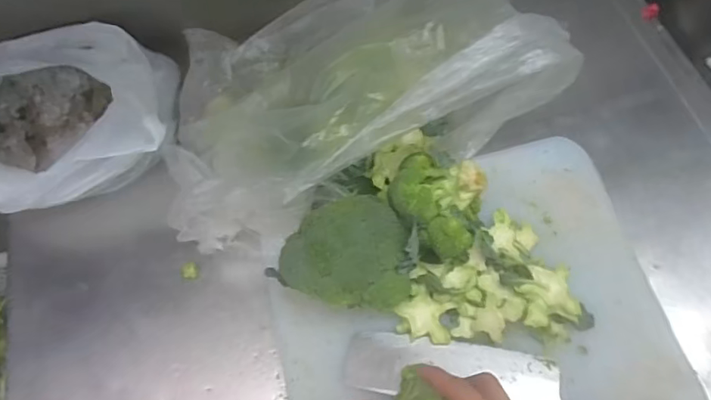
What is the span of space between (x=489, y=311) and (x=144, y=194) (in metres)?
0.45

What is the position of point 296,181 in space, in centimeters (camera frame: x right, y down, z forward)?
(-5.5, -1.7, 49.0)

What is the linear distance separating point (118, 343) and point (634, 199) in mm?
621

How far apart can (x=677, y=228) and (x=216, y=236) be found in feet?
1.72

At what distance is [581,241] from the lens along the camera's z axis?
578 millimetres

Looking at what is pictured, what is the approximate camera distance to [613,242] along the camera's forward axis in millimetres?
570

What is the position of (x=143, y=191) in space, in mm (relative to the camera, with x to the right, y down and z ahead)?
(-275, -11, 686)

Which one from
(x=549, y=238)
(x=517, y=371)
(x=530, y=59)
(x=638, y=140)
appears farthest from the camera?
(x=638, y=140)

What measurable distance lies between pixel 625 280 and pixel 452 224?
0.684ft

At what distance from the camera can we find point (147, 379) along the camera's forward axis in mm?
587

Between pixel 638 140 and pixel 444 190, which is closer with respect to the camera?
pixel 444 190

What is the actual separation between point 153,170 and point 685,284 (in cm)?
65.1

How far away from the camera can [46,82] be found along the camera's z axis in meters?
0.66

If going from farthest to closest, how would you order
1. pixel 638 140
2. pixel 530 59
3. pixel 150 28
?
pixel 150 28
pixel 638 140
pixel 530 59

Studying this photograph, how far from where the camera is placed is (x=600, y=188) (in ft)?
1.95

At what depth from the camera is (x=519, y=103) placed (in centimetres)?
57.3

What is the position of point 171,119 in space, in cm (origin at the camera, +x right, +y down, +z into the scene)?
(-23.8, -10.4, 68.2)

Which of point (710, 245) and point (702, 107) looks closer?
point (710, 245)

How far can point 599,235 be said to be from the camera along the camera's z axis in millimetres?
574

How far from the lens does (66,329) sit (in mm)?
611

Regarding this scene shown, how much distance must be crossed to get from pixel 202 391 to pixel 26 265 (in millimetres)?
277

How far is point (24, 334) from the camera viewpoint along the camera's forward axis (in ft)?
2.00

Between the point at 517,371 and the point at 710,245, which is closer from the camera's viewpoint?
the point at 517,371
